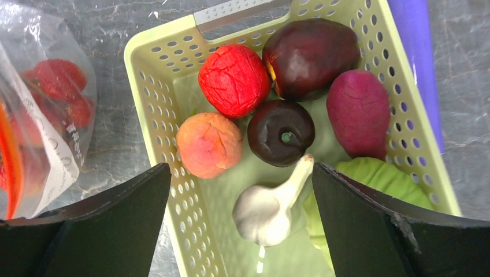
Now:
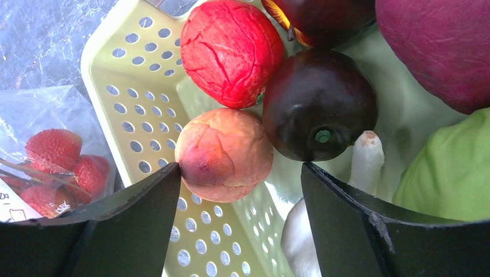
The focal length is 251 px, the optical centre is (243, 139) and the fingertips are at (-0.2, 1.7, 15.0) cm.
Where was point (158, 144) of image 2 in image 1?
[165, 125]
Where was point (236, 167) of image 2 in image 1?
[227, 155]
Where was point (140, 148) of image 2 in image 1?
[156, 126]
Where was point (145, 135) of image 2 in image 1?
[158, 117]
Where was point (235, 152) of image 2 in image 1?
[228, 146]
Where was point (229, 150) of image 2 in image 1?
[225, 144]
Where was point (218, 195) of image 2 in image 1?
[206, 172]
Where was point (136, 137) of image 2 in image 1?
[154, 117]
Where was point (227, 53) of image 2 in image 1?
[243, 86]
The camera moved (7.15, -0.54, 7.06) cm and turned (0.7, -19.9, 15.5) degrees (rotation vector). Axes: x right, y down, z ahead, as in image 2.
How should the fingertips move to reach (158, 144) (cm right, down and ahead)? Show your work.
Match in image 1: (165, 125)
Lens distortion: small
Without the rotation = (165, 125) rotated by (-0.7, 19.9, -15.5) degrees = (253, 138)
Disparity in x = 253 − 158 = 95 px
Pixels from centre = 253 − 243 = 10 px
Depth = (focal length × move right − pixels from centre × move ahead) ÷ disparity = (251 × 7.15 − 10 × 7.06) ÷ 95 = (1794.65 − 70.6) ÷ 95 = 1724.05 ÷ 95 = 18.1 cm
Right of the camera = (x − centre x) × depth ÷ focal length = (158 − 243) × 18.1 ÷ 251 = -6.1 cm
Down from the camera = (y − centre y) × depth ÷ focal length = (144 − 139) × 18.1 ÷ 251 = 0.4 cm
From the fingertips = (right, down, depth) − fingertips = (-6.1, 0.4, 18.1) − (-0.2, 1.7, 15.0) = (-5.9, -1.3, 3.1) cm
Would closing now pinch that exact spot? no
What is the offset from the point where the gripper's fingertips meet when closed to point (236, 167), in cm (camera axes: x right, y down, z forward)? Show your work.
Match in image 1: (227, 155)
Lens distortion: small
Without the rotation = (227, 155) rotated by (-0.7, 19.9, -15.5) degrees = (321, 150)
Disparity in x = 321 − 236 = 85 px
Pixels from centre = 321 − 243 = 78 px
Depth = (focal length × move right − pixels from centre × move ahead) ÷ disparity = (251 × 7.15 − 78 × 7.06) ÷ 85 = (1794.65 − 550.68) ÷ 85 = 1243.97 ÷ 85 = 14.6 cm
Right of the camera = (x − centre x) × depth ÷ focal length = (236 − 243) × 14.6 ÷ 251 = -0.4 cm
Down from the camera = (y − centre y) × depth ÷ focal length = (167 − 139) × 14.6 ÷ 251 = 1.6 cm
From the fingertips = (right, down, depth) − fingertips = (-0.4, 1.6, 14.6) − (-0.2, 1.7, 15.0) = (-0.2, -0.1, -0.4) cm
Would closing now pinch that exact spot? yes
